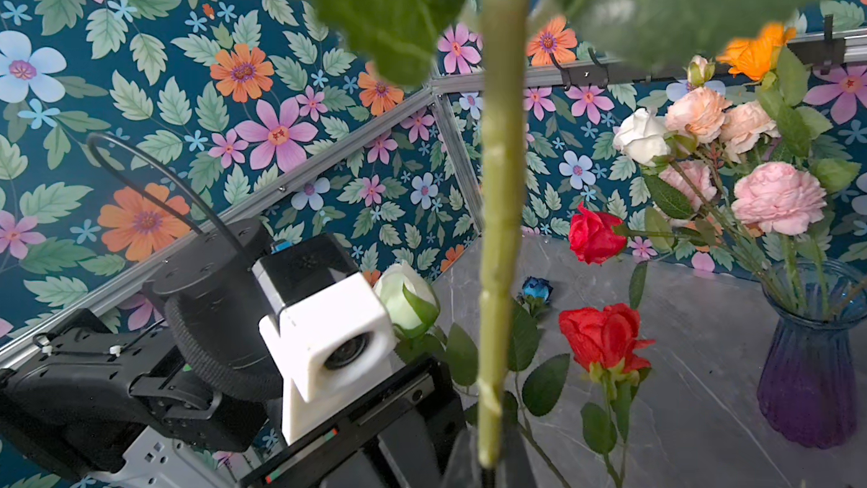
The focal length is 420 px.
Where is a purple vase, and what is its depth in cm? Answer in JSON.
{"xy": [807, 378], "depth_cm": 48.9}
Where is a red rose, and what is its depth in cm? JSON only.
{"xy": [596, 244], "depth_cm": 41.9}
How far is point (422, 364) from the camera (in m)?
0.22
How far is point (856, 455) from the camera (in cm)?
50.9
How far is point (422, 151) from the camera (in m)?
1.08
